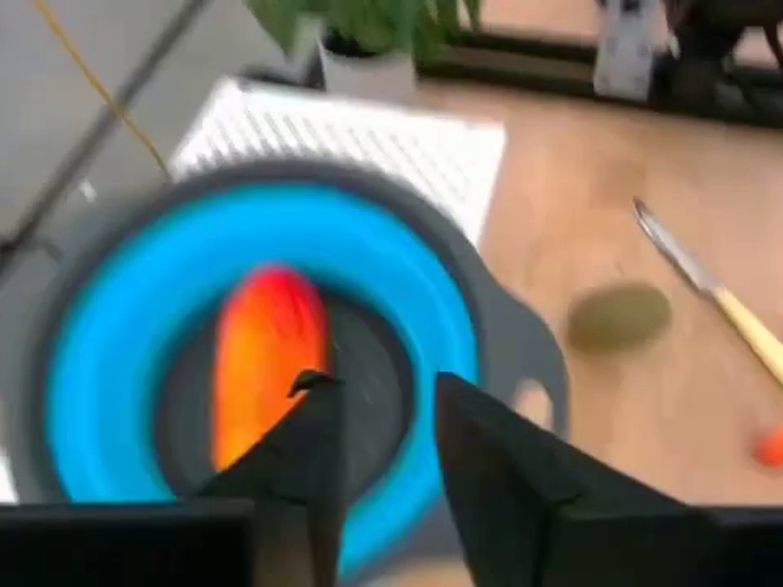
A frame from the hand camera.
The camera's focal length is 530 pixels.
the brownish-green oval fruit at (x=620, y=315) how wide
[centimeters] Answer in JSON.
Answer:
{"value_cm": 4.8}
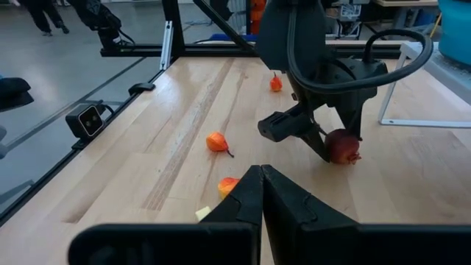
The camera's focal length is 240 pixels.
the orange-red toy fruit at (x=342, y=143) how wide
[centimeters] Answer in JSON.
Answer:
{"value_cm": 4.2}
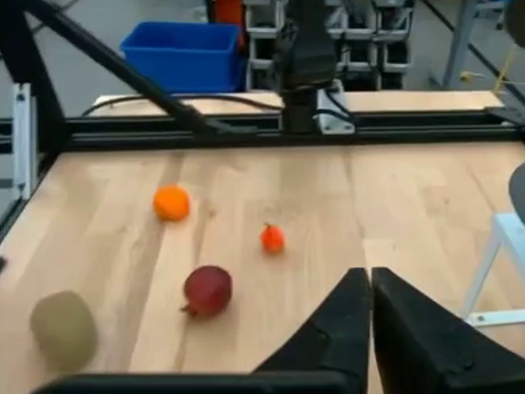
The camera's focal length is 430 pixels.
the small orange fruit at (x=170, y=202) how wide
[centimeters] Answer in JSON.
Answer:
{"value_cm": 4.2}
